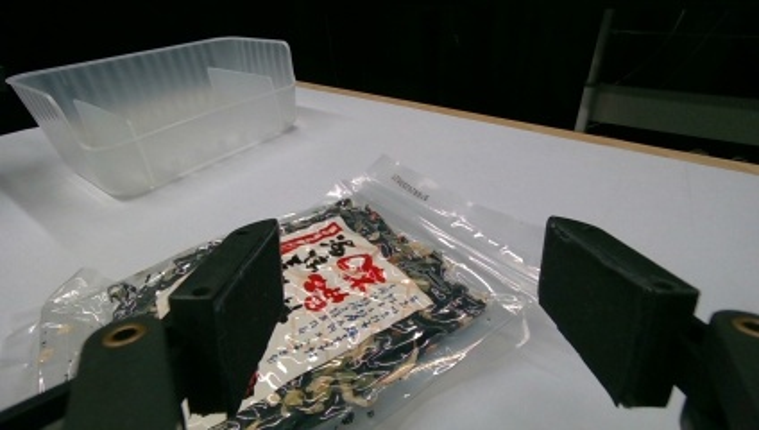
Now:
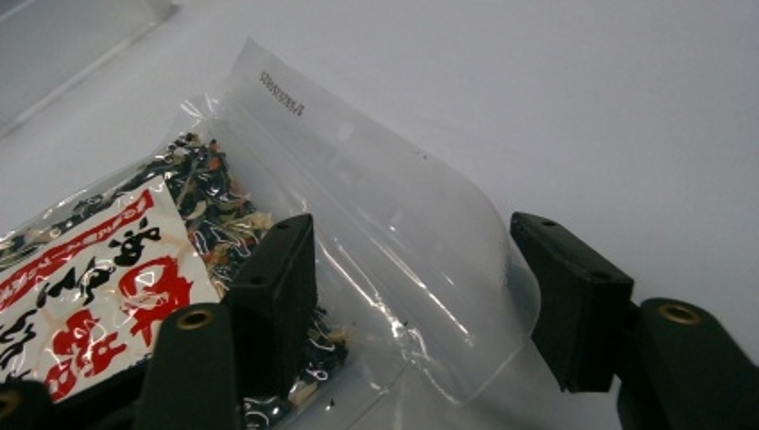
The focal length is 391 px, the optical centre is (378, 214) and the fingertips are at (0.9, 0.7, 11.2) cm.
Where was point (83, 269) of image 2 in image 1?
[306, 255]
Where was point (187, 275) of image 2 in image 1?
[378, 265]
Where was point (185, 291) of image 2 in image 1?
[379, 272]
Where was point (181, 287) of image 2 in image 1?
[376, 270]
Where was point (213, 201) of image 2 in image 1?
[382, 233]
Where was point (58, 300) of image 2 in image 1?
[294, 267]
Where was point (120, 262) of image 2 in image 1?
[333, 254]
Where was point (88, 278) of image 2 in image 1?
[312, 259]
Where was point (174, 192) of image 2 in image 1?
[350, 226]
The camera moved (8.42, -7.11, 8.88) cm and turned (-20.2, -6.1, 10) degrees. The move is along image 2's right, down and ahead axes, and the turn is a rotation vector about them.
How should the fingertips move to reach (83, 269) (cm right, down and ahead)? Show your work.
Match in image 1: (306, 255)
Lens distortion: small
Corrected for the turn = (306, 255) rotated by (20.2, 6.1, -10) degrees = (344, 124)
Disparity in x = 344 − 83 = 261 px
Pixels from centre = 344 − 378 = -34 px
Depth = (focal length × move right − pixels from centre × move ahead) ÷ disparity = (391 × 8.42 − (-34) × 8.88) ÷ 261 = (3292.22 − (-301.92)) ÷ 261 = 3594.14 ÷ 261 = 13.8 cm
Right of the camera ≈ -10.6 cm
Down from the camera ≈ 2.0 cm
From the fingertips = (right, down, depth) − fingertips = (-10.6, 2.0, 13.8) − (0.9, 0.7, 11.2) = (-11.5, 1.3, 2.6) cm
If I closed now, would that point be between the fingertips? no
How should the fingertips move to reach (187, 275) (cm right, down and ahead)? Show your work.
Match in image 1: (378, 265)
Lens distortion: small
Corrected for the turn = (378, 265) rotated by (20.2, 6.1, -10) degrees = (417, 121)
Disparity in x = 417 − 187 = 230 px
Pixels from centre = 417 − 378 = 39 px
Depth = (focal length × move right − pixels from centre × move ahead) ÷ disparity = (391 × 8.42 − 39 × 8.88) ÷ 230 = (3292.22 − 346.32) ÷ 230 = 2945.9 ÷ 230 = 12.8 cm
Right of the camera = (x − centre x) × depth ÷ focal length = (187 − 378) × 12.8 ÷ 391 = -6.3 cm
Down from the camera = (y − centre y) × depth ÷ focal length = (275 − 214) × 12.8 ÷ 391 = 2.0 cm
From the fingertips = (right, down, depth) − fingertips = (-6.3, 2.0, 12.8) − (0.9, 0.7, 11.2) = (-7.2, 1.3, 1.6) cm
If I closed now, would that point be between the fingertips? no
